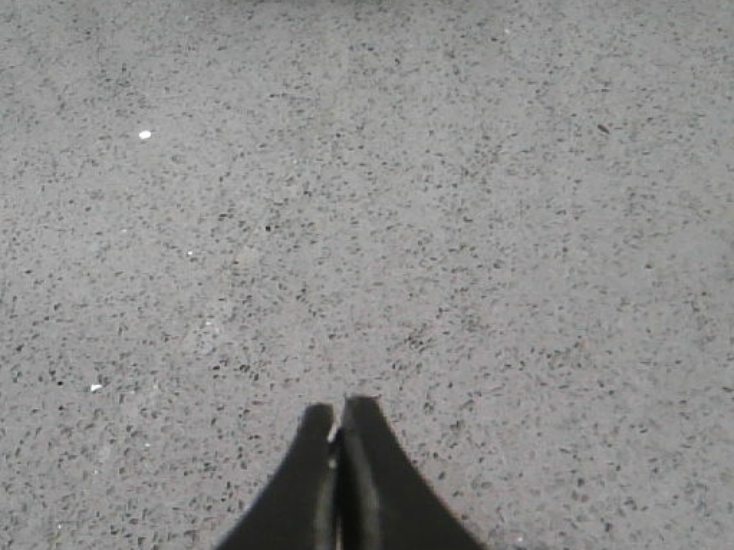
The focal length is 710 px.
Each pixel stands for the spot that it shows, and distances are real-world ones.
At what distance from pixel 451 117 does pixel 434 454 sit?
0.532 ft

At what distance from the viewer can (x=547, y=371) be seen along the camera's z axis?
0.251 metres

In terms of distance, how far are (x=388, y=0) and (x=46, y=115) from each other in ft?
0.621

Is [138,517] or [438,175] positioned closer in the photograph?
[138,517]

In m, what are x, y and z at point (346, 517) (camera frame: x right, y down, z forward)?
(-0.003, 0.032, 0.095)

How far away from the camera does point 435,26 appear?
368 millimetres

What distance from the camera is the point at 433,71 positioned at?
1.142 ft

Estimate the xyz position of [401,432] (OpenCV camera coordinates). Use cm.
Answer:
(1.2, 5.3, 24.2)

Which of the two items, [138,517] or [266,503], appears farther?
[138,517]

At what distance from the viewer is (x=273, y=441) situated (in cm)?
24.3

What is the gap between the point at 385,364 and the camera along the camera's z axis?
257 millimetres

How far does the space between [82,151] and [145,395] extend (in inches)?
5.57

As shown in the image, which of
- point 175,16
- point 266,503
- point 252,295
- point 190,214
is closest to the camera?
point 266,503

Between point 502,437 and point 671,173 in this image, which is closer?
point 502,437

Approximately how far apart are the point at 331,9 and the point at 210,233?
16.0 centimetres

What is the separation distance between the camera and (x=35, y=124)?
1.147ft

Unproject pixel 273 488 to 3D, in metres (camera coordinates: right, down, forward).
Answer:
(-0.011, 0.026, 0.086)

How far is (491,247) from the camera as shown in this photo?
0.283 metres

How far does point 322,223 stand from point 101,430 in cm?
11.8

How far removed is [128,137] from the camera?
0.338 metres

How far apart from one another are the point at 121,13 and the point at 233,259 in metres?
0.198

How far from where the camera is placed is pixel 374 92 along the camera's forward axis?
34.3 cm

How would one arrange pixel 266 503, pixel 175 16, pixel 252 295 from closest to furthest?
pixel 266 503 < pixel 252 295 < pixel 175 16
